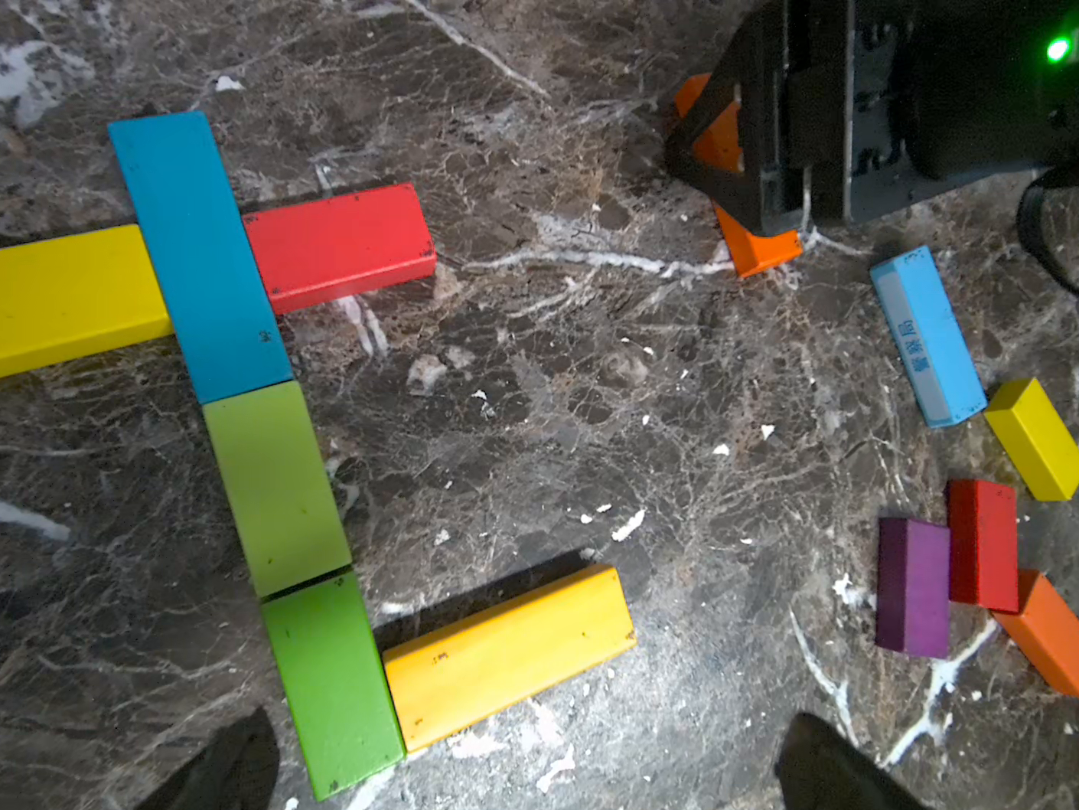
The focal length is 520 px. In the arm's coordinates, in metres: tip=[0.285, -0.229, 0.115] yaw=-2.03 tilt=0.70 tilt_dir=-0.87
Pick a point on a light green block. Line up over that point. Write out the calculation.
Light green block: pixel (276, 485)
Going straight down, the gripper lands at: (440, 646)
Gap right in the picture ≈ -0.054 m
Gap up in the picture ≈ 0.050 m
Picture right, in the arm's axes = (cos(yaw), sin(yaw)) = (cos(-2.03), sin(-2.03)) = (-0.443, -0.896)
Picture up, in the arm's axes = (-sin(yaw), cos(yaw)) = (0.896, -0.443)
Move = gap right × picture right + gap up × picture up = -0.054 × (-0.443, -0.896) + 0.050 × (0.896, -0.443) = (0.069, 0.026) m
New position = tip + move = (0.285, -0.229) + (0.069, 0.026) = (0.354, -0.203) m
Distance to move = √(0.069² + 0.026²) = 0.074 m
Lined up to begin with (within 0.02 m)? 0.074 ≥ 0.02, so no
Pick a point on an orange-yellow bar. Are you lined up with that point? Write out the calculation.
Orange-yellow bar: pixel (508, 657)
Going straight down, the gripper lands at: (440, 646)
Gap right in the picture ≈ 0.024 m
Gap up in the picture ≈ -0.005 m
Picture right, in the arm's axes = (cos(yaw), sin(yaw)) = (cos(-2.03), sin(-2.03)) = (-0.443, -0.896)
Picture up, in the arm's axes = (-sin(yaw), cos(yaw)) = (0.896, -0.443)
Move = gap right × picture right + gap up × picture up = 0.024 × (-0.443, -0.896) + (-0.005) × (0.896, -0.443) = (-0.015, -0.019) m
New position = tip + move = (0.285, -0.229) + (-0.015, -0.019) = (0.270, -0.248) m
Distance to move = √((-0.015)² + (-0.019)²) = 0.024 m
Lined up (within 0.02 m)? 0.024 ≥ 0.02, so no
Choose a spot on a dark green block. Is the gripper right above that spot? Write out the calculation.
Dark green block: pixel (336, 684)
Going straight down, the gripper lands at: (440, 646)
Gap right in the picture ≈ -0.033 m
Gap up in the picture ≈ -0.008 m
Picture right, in the arm's axes = (cos(yaw), sin(yaw)) = (cos(-2.03), sin(-2.03)) = (-0.443, -0.896)
Picture up, in the arm's axes = (-sin(yaw), cos(yaw)) = (0.896, -0.443)
Move = gap right × picture right + gap up × picture up = -0.033 × (-0.443, -0.896) + (-0.008) × (0.896, -0.443) = (0.007, 0.033) m
New position = tip + move = (0.285, -0.229) + (0.007, 0.033) = (0.292, -0.196) m
Distance to move = √(0.007² + 0.033²) = 0.034 m
Lined up (within 0.02 m)? 0.034 ≥ 0.02, so no
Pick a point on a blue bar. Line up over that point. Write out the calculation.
Blue bar: pixel (200, 255)
Going straight down, the gripper lands at: (440, 646)
Gap right in the picture ≈ -0.080 m
Gap up in the picture ≈ 0.119 m
Picture right, in the arm's axes = (cos(yaw), sin(yaw)) = (cos(-2.03), sin(-2.03)) = (-0.443, -0.896)
Picture up, in the arm's axes = (-sin(yaw), cos(yaw)) = (0.896, -0.443)
Move = gap right × picture right + gap up × picture up = -0.080 × (-0.443, -0.896) + 0.119 × (0.896, -0.443) = (0.142, 0.019) m
New position = tip + move = (0.285, -0.229) + (0.142, 0.019) = (0.427, -0.210) m
Distance to move = √(0.142² + 0.019²) = 0.143 m
Lined up to begin with (within 0.02 m)? 0.143 ≥ 0.02, so no
